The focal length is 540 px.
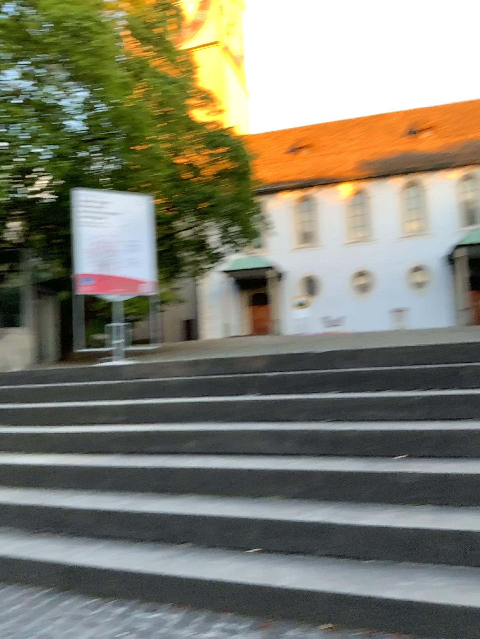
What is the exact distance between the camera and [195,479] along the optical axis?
294 centimetres

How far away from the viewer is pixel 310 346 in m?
4.27

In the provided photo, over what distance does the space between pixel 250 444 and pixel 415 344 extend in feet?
5.00

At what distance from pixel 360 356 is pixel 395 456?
1175mm

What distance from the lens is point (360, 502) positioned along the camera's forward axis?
2.49 m

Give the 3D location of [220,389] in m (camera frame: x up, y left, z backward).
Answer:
(-0.55, 0.14, -3.84)

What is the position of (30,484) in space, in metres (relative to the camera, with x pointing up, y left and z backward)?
(-1.04, 1.26, -3.23)

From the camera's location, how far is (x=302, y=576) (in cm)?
207

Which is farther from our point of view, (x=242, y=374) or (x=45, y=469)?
(x=242, y=374)

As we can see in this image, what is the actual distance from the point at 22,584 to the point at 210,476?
1.02 metres

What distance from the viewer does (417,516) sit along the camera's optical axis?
227 cm

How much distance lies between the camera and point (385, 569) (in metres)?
2.08

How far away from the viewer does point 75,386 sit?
4.57 m

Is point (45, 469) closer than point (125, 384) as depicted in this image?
Yes

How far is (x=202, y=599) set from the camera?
2.17m

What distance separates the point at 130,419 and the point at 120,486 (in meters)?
0.86

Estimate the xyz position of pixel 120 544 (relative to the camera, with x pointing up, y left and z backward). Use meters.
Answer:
(-1.11, 0.57, -2.57)

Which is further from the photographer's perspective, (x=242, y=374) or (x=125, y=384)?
(x=125, y=384)

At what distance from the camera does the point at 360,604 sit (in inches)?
76.5

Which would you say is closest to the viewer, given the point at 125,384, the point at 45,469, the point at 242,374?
the point at 45,469

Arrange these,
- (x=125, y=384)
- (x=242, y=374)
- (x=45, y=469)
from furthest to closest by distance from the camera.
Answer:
(x=125, y=384), (x=242, y=374), (x=45, y=469)

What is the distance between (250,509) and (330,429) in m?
0.72

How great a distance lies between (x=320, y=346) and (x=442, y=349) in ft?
2.96
